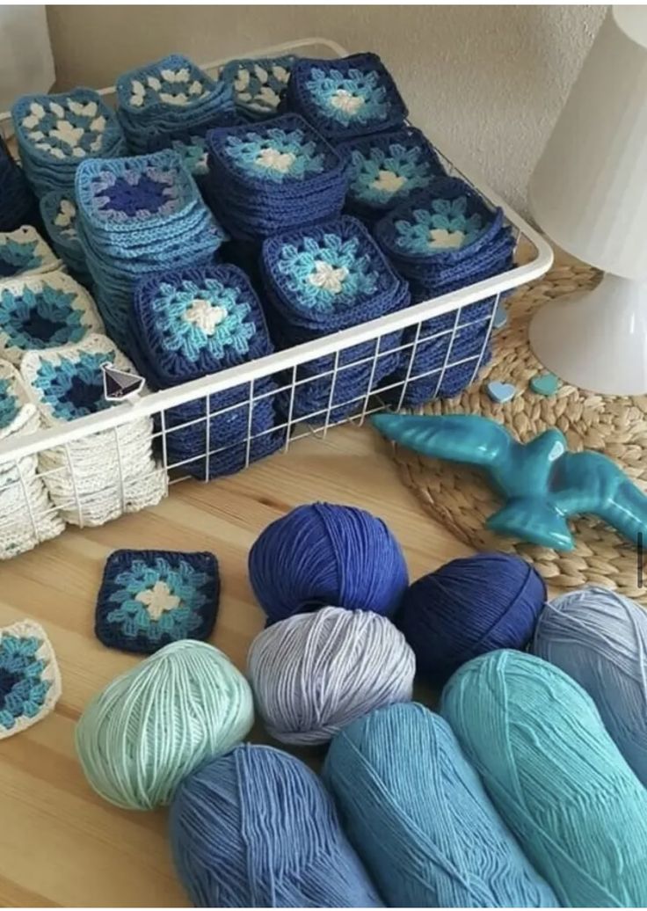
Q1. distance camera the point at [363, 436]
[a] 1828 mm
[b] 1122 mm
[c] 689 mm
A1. b

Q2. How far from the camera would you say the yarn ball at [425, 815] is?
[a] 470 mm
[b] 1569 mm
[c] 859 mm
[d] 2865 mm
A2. c

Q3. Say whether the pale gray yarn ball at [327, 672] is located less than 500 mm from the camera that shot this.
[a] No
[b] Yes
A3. a

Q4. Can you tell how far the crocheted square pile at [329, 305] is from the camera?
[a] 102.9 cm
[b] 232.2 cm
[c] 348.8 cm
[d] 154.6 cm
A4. a

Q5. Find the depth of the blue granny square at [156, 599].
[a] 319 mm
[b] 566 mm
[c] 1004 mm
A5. c

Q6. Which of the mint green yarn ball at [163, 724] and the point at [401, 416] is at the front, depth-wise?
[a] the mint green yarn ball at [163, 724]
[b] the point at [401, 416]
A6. a

